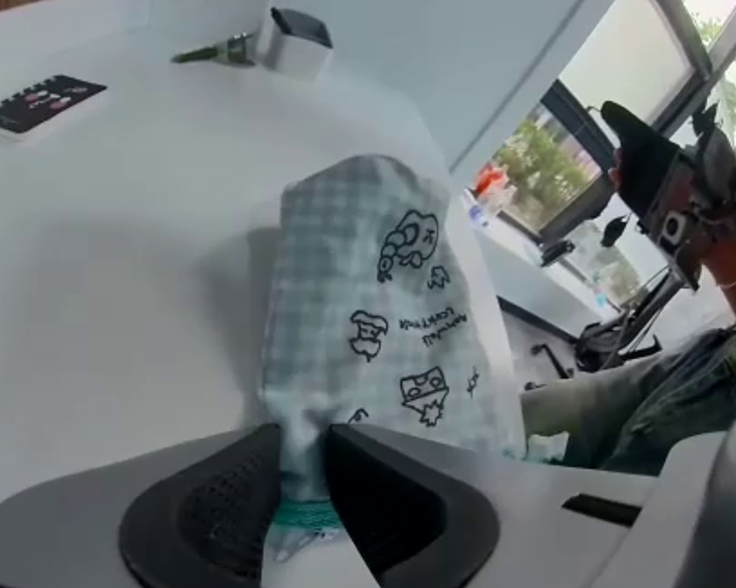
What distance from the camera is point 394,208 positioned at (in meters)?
0.14

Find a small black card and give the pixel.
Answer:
(42,107)

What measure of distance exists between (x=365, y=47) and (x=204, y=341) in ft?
3.01

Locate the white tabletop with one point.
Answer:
[20,320]

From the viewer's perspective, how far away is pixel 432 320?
15.6 centimetres

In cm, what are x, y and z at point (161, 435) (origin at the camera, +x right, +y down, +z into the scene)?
(-7.5, 5.6, 7.8)

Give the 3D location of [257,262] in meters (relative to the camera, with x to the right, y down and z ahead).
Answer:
(-0.061, -0.018, 0.142)

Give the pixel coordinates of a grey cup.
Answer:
(294, 35)

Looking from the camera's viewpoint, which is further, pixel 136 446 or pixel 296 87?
pixel 296 87

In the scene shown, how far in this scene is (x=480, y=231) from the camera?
1363mm

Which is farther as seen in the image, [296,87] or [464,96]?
[464,96]

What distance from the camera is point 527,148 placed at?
129.6 cm

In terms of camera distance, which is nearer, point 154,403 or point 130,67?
point 154,403

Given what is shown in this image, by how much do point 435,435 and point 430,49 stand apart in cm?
99.6

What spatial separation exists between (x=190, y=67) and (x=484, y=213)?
1420mm

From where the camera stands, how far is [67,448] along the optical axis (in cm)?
5.3

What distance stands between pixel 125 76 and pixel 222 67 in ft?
0.48

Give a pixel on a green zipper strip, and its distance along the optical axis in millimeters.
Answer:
[298,518], 98 millimeters

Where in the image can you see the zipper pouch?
(372, 311)

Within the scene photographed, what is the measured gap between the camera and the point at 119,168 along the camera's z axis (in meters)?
0.12

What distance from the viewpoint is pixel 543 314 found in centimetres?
199.4

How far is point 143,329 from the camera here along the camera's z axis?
92mm
